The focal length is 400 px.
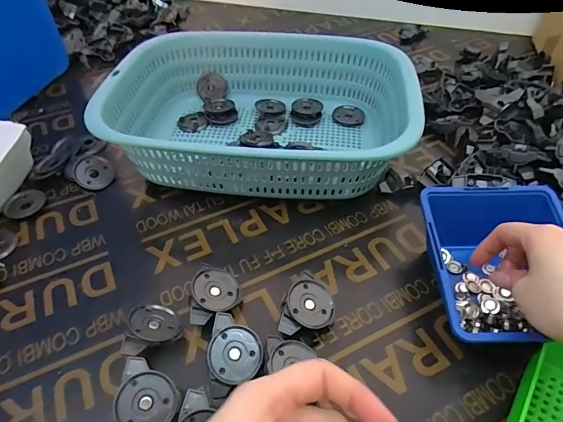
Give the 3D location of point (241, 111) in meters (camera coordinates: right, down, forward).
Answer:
(-0.054, -0.137, 0.548)

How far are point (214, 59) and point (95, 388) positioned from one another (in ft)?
1.401

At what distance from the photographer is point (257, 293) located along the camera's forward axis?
0.371 meters

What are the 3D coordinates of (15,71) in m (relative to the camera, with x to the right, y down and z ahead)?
(-0.379, -0.198, 0.569)

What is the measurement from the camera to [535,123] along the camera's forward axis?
47.3cm

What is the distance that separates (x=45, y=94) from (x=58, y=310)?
0.409 m

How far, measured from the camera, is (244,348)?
314 mm

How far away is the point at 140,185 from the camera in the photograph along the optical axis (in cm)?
47.5

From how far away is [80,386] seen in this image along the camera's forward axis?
0.313 metres

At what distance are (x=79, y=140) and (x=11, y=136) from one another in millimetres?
86

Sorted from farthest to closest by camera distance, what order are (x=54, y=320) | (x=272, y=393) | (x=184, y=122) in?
(x=184, y=122) → (x=54, y=320) → (x=272, y=393)

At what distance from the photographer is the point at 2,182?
42.9cm

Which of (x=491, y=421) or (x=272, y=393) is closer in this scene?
(x=272, y=393)

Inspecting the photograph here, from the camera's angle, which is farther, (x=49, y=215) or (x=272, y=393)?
(x=49, y=215)

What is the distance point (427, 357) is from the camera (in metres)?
0.326

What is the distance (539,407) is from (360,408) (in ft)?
0.580

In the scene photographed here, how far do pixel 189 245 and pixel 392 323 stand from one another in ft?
0.686

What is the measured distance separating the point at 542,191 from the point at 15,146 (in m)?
0.538

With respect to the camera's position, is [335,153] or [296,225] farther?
[296,225]

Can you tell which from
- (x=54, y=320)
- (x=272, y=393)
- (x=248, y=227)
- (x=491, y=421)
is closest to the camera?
(x=272, y=393)

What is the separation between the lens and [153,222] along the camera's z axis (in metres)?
0.430

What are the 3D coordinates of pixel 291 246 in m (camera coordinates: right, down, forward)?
(0.010, 0.036, 0.406)

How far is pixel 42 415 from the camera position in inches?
11.81
